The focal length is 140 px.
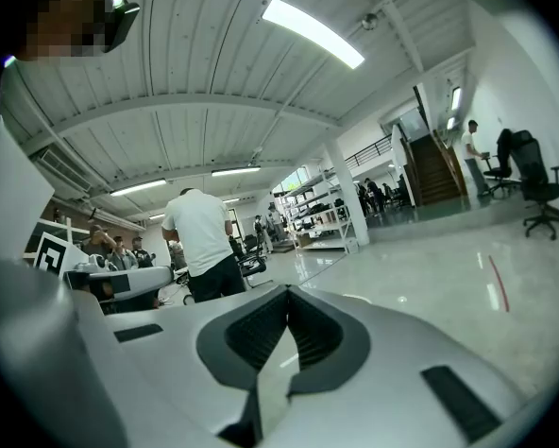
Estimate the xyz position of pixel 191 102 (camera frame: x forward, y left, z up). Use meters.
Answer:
(1.222, 1.067, 1.417)

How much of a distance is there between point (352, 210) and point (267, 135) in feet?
7.906

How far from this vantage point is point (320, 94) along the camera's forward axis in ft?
5.889

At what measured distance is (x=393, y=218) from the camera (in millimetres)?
2922

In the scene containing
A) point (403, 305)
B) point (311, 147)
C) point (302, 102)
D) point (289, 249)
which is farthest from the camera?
point (289, 249)

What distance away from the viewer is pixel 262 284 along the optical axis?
270.8cm

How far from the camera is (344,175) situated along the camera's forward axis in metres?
2.915

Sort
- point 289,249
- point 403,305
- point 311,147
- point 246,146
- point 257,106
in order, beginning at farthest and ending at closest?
point 289,249
point 311,147
point 246,146
point 257,106
point 403,305

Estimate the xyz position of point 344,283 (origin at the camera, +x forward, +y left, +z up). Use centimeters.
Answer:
(174.5, -86.2, -80.4)

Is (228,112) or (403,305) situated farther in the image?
(228,112)

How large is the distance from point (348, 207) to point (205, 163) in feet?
11.297

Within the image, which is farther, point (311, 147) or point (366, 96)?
point (311, 147)

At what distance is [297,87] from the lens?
4.760 feet

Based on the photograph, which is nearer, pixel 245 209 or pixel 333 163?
pixel 333 163

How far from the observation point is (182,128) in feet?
5.717

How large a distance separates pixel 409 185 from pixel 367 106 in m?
2.522

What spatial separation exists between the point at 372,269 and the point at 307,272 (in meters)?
1.167

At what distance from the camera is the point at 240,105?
1530mm

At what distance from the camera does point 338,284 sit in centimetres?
178.0

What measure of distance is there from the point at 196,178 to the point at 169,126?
199.2 cm

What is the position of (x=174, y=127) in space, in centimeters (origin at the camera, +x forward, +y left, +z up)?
(164.7, 163.1, 145.3)

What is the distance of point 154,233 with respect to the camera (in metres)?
4.294

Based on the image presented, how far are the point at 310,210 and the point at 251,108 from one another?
105.96 inches
